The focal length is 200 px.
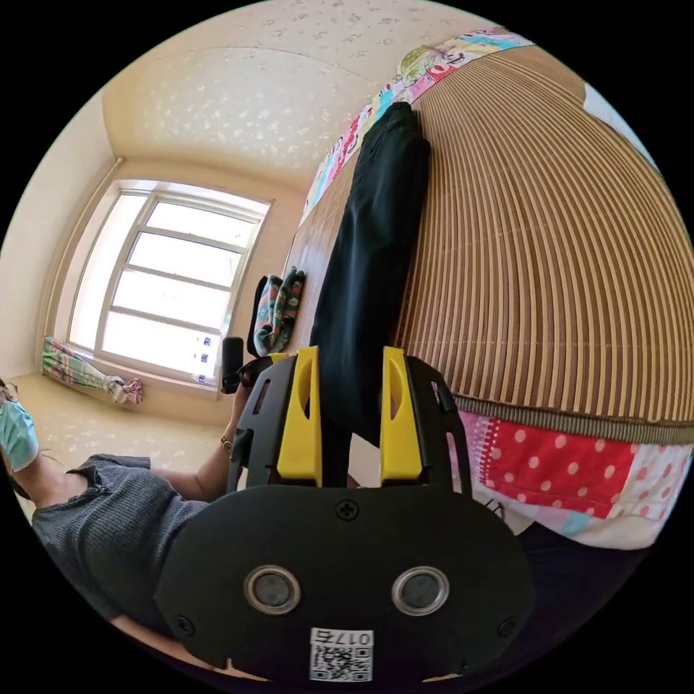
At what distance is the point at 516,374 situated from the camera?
0.11m

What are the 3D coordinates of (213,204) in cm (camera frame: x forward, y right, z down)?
(143.5, -133.5, -151.4)

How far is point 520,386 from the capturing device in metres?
0.11

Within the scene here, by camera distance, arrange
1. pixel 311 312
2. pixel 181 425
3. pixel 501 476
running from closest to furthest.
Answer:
pixel 501 476
pixel 311 312
pixel 181 425

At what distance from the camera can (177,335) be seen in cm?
144.3

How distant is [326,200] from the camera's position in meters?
0.72

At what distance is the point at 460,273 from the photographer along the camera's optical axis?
15.9 centimetres

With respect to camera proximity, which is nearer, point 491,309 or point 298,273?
point 491,309

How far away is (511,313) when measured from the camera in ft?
0.39

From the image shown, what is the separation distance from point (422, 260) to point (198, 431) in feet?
6.20

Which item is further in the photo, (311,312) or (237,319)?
(237,319)

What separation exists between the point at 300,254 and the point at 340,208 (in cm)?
40.9

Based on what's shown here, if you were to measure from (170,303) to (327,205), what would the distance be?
168.9 cm

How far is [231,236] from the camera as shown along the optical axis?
63.22 inches

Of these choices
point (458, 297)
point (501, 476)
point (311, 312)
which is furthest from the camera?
point (311, 312)

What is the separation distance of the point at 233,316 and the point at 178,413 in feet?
3.24

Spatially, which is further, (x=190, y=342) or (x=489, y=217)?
(x=190, y=342)

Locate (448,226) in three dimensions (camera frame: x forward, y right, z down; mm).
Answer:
(175, 108, -138)

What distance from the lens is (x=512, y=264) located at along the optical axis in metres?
0.12

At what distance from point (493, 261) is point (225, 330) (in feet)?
5.98

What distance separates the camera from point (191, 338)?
149.1 centimetres

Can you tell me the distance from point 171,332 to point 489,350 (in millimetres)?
2130

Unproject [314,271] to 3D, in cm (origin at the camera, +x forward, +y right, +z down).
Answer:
(60.1, -10.1, -26.6)
